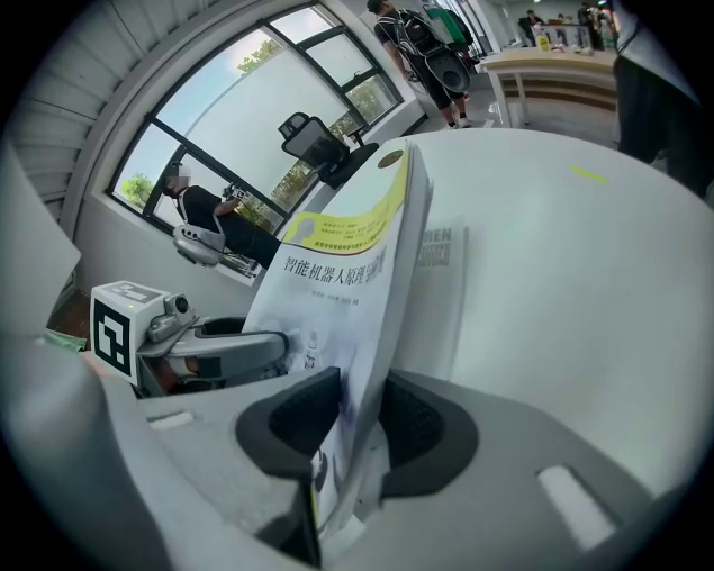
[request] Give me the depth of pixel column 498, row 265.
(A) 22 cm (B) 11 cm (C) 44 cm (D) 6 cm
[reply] B
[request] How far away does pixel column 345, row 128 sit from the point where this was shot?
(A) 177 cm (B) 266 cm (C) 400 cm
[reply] A
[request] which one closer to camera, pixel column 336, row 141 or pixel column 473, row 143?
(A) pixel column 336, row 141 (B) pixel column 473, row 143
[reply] B
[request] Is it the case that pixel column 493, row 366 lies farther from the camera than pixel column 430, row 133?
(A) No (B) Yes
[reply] A
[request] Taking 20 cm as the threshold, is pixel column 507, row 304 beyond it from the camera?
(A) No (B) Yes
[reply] A
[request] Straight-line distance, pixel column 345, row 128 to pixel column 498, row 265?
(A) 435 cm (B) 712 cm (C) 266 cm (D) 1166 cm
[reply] C
